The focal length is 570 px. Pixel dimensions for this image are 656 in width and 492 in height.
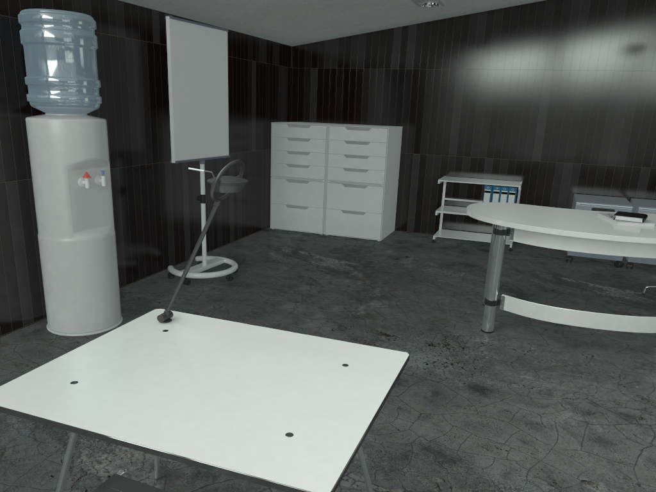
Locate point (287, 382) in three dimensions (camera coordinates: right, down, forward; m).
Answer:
(-0.10, 0.36, 1.49)

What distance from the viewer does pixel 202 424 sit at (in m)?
1.29

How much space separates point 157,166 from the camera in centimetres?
442

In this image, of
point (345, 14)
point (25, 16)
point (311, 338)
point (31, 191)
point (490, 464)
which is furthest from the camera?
point (345, 14)

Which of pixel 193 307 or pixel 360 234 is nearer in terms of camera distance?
pixel 193 307

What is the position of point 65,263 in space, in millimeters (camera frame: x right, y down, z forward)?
(-1474, 99, 3193)

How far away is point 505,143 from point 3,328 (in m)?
4.76

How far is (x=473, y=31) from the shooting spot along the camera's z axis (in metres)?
5.74

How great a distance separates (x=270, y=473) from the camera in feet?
3.70

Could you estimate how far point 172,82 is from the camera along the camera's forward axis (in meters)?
3.87

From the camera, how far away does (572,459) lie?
91.5 inches

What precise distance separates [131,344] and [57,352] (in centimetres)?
172

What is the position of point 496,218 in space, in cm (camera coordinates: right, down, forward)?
(101, -17, 338)

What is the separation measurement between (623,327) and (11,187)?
356 centimetres

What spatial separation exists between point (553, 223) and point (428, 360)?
1.06m

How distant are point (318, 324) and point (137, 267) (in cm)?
160

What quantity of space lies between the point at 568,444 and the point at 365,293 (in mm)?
2054

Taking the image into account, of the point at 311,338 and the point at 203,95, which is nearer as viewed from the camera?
the point at 311,338

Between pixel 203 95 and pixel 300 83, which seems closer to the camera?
pixel 203 95

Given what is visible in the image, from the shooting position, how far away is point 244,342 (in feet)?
5.65

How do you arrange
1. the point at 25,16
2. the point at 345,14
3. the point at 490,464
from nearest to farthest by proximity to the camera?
1. the point at 490,464
2. the point at 25,16
3. the point at 345,14

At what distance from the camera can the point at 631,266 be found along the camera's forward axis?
5160mm

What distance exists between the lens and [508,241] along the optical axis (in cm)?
579
